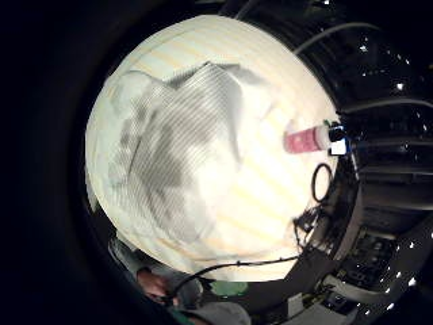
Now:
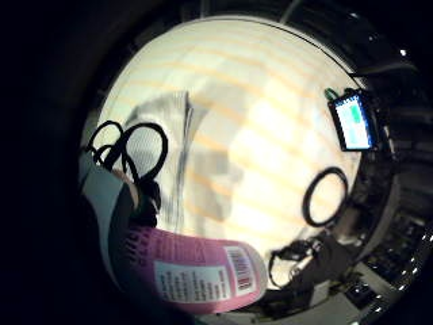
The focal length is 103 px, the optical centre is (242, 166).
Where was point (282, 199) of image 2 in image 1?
[304, 173]
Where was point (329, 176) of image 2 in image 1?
[324, 168]
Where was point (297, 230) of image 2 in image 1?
[307, 201]
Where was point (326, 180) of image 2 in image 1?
[322, 170]
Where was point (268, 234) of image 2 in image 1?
[295, 200]
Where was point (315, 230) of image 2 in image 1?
[315, 206]
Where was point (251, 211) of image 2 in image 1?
[290, 177]
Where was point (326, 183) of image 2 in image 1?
[322, 171]
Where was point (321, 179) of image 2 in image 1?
[320, 167]
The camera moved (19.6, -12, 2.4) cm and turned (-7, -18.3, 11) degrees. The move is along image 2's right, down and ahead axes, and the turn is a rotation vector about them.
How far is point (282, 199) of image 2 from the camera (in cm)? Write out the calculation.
Same point in image 1: (304, 173)
Lens distortion: too large to triangulate
Depth by eye ≈ 18.8 cm
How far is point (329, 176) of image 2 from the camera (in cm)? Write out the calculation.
Same point in image 1: (324, 168)
Lens distortion: too large to triangulate
Depth by eye ≈ 18.8 cm
